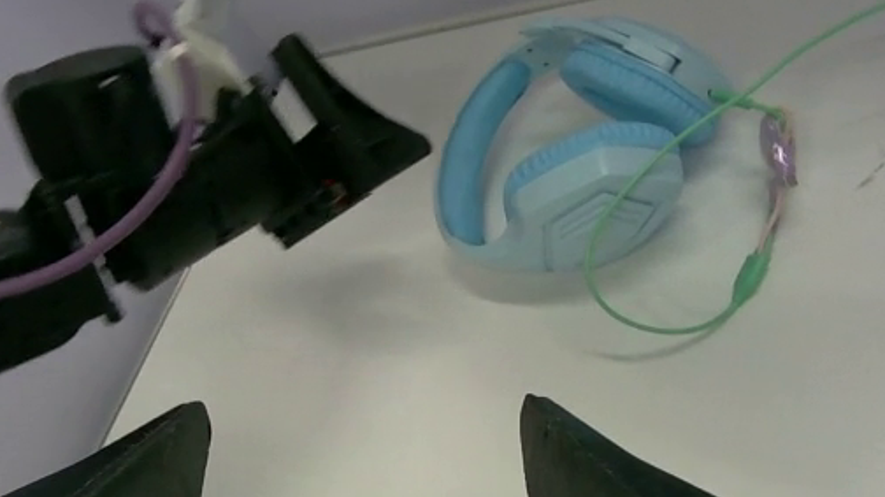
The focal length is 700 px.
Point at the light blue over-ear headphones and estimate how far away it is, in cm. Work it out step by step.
Position in the image: (636, 72)
Opposite edges: (462, 253), (651, 29)
Apparent size = √((651 − 462)² + (253 − 29)²) = 293 px
Physical size ≈ 18.2 cm
Distance = focal length × physical size ÷ apparent size = 700 × 18.2 ÷ 293 = 43.5 cm
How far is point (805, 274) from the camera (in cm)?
38.6
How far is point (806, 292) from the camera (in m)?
0.381
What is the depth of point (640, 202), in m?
0.396
